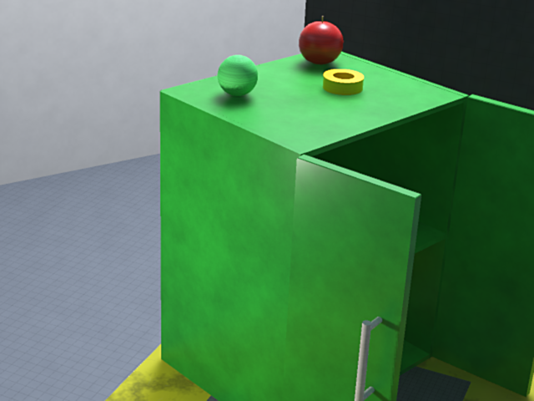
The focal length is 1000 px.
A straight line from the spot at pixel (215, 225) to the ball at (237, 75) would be 21 centimeters long.
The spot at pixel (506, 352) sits 155 centimeters from the camera.
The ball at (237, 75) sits 137 centimeters from the camera.
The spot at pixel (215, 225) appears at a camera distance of 140 centimeters.
